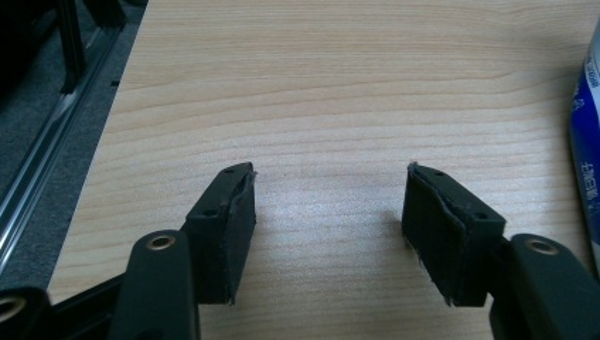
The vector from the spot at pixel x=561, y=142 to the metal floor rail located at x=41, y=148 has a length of 1150 millimeters.
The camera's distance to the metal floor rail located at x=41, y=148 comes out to 887 millimeters.
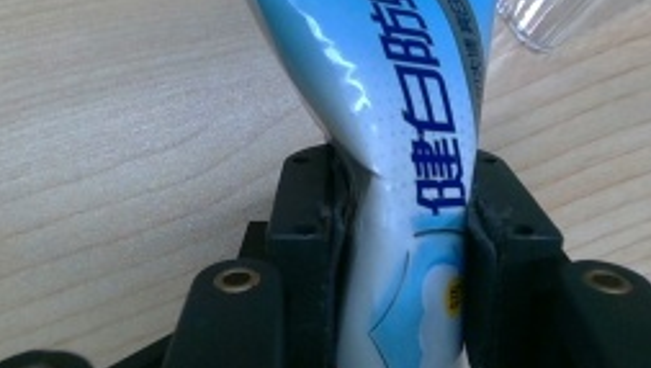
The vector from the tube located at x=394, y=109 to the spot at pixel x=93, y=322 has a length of 99 millimeters.
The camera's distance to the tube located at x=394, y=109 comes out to 80 millimeters.
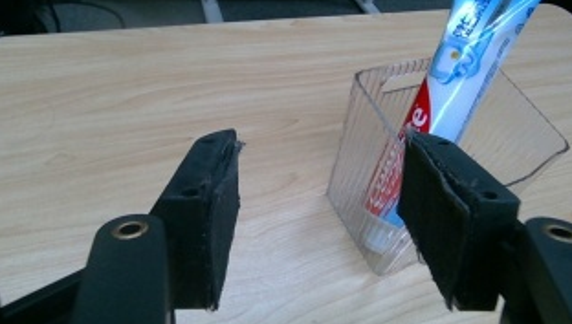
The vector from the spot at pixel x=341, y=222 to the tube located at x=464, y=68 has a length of 140 millimeters.
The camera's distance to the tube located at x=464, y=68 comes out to 246 millimeters.
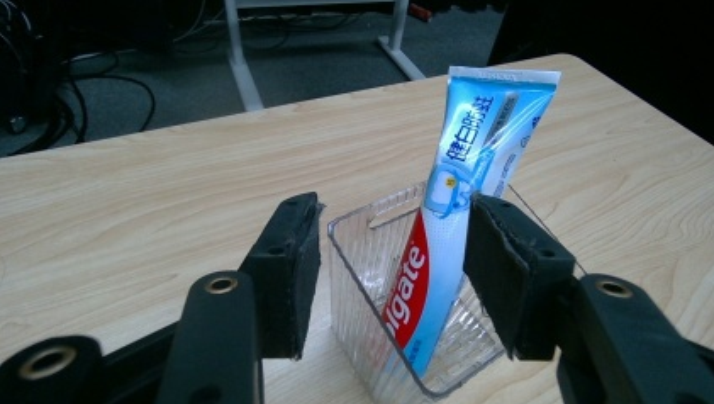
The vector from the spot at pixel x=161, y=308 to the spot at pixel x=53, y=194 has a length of 154 millimeters.
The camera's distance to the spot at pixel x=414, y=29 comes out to 2071 millimeters.
